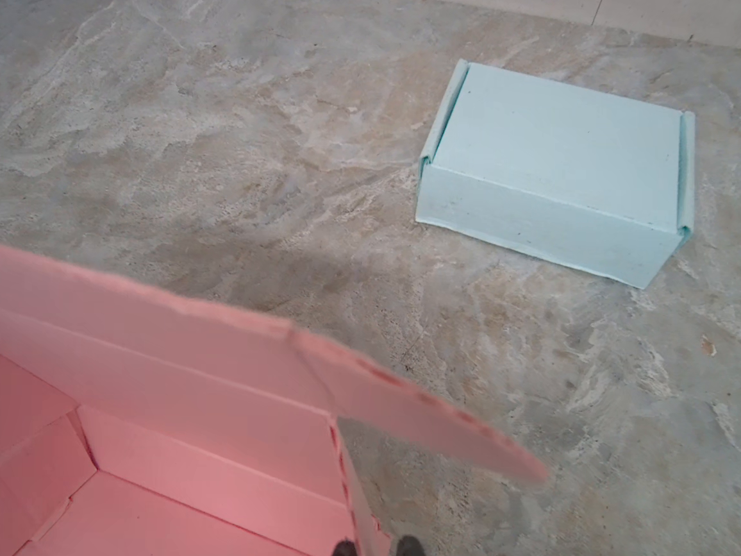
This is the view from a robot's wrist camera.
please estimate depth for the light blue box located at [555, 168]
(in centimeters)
Close to 26 cm.

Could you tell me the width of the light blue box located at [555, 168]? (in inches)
Around 6 in, I'd say.

